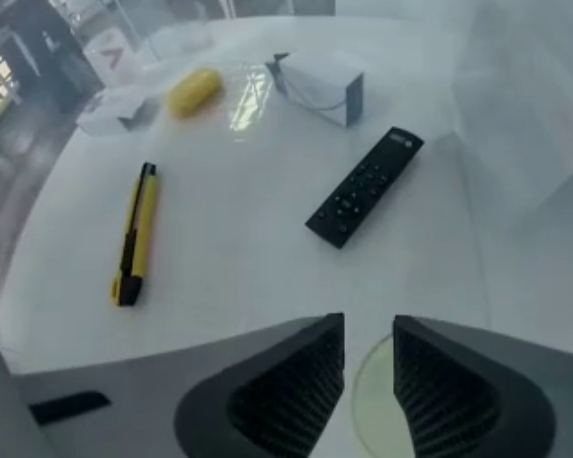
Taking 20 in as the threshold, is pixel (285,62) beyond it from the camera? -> no
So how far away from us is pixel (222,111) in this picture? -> 13.7 in
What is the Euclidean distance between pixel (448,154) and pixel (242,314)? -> 10.4 in
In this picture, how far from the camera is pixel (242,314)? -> 9.6 in
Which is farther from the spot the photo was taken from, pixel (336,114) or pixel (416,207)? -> pixel (336,114)
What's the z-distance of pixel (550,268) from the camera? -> 7.2 in
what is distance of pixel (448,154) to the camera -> 9.9 in
